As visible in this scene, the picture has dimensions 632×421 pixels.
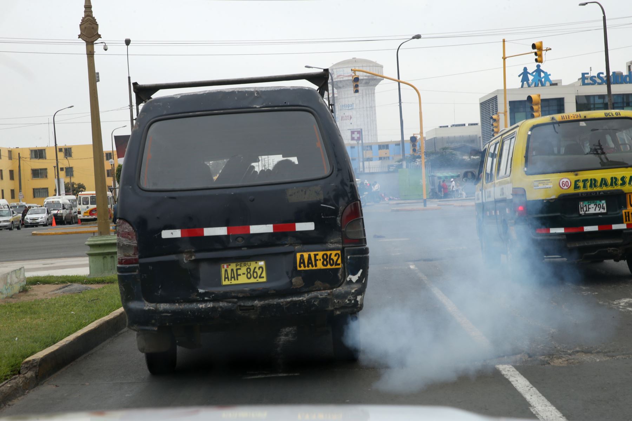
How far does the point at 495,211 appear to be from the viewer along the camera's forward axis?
364 inches

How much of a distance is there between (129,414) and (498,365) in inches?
134

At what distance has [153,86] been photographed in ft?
18.3

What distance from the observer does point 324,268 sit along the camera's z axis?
14.8 ft

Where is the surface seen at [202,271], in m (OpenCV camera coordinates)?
(-0.77, 0.42, 4.47)

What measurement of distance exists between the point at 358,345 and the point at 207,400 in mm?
1270

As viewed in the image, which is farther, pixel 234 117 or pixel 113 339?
pixel 113 339

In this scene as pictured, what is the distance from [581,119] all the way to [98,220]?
759 centimetres

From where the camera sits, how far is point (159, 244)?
4.49 meters

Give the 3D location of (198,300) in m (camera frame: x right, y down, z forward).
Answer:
(-0.79, 0.61, 4.45)

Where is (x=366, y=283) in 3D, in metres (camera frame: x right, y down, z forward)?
(0.35, 0.52, 4.64)

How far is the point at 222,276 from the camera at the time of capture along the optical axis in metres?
4.47

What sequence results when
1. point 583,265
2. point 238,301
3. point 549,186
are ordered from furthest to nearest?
point 583,265 → point 549,186 → point 238,301

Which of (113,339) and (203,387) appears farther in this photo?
(113,339)

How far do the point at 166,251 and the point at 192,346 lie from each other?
789 millimetres

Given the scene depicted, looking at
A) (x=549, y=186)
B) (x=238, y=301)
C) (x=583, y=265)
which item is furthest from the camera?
(x=583, y=265)

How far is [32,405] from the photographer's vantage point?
459 centimetres

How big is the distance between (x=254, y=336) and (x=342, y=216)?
2328mm

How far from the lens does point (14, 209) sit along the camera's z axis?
58531 millimetres

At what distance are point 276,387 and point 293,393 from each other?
0.21 m

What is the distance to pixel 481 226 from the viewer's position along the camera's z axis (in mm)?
10531

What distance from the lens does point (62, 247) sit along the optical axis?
840 inches

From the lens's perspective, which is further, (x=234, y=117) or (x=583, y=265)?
(x=583, y=265)
